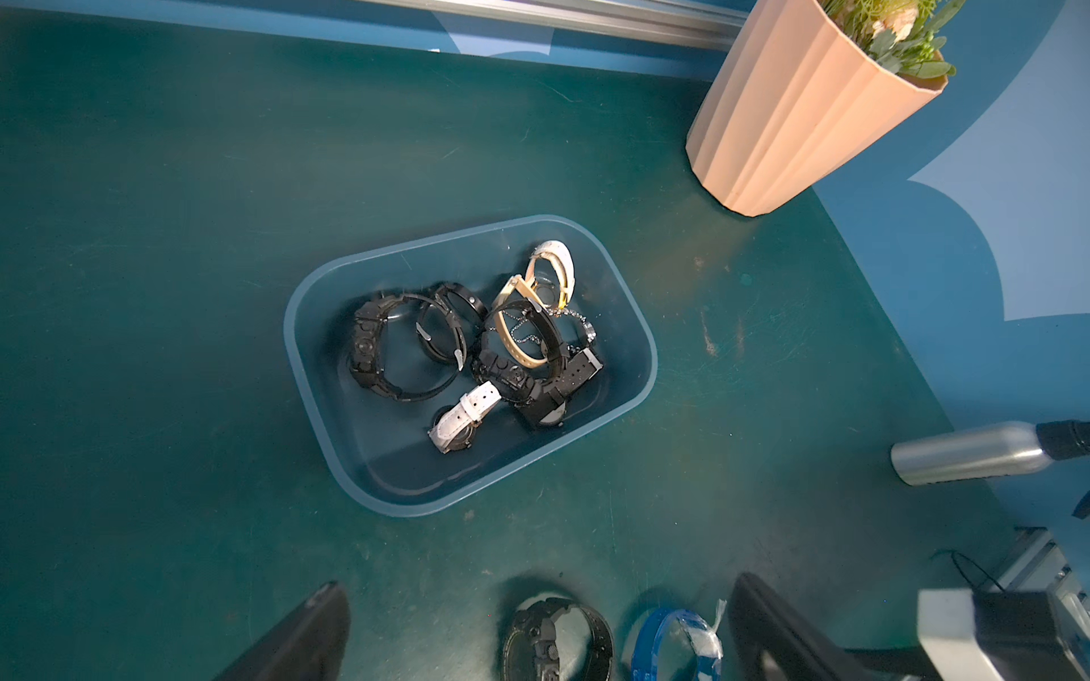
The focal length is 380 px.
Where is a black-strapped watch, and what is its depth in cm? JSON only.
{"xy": [535, 620], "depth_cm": 24.1}
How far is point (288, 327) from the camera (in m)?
0.213
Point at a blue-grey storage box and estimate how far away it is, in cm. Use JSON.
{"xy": [384, 459], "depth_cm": 26.7}
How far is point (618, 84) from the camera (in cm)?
49.6
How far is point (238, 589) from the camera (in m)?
0.223
